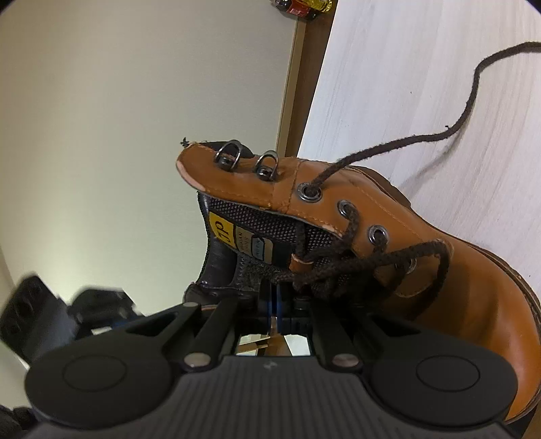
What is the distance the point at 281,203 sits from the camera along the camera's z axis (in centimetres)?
8.6

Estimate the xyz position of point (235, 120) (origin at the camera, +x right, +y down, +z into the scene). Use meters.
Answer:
(-0.262, -0.726, 1.521)

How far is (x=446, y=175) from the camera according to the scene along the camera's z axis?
14.4 cm

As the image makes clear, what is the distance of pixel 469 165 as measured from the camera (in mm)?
124

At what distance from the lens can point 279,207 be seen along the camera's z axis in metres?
0.085

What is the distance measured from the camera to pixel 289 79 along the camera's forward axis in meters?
1.479

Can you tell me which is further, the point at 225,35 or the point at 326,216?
the point at 225,35

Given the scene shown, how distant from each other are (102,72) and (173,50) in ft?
1.568

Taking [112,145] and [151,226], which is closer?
[112,145]

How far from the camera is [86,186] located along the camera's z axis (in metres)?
1.330

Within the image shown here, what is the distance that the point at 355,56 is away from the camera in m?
0.203

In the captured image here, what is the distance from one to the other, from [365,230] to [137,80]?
1.664 m

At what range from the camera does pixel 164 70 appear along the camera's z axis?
1.194 meters

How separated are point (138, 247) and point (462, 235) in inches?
76.53

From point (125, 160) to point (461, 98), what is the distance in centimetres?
171.2

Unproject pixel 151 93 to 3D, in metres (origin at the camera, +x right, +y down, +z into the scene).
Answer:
(-0.759, -0.848, 1.237)

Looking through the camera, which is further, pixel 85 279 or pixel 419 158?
pixel 85 279
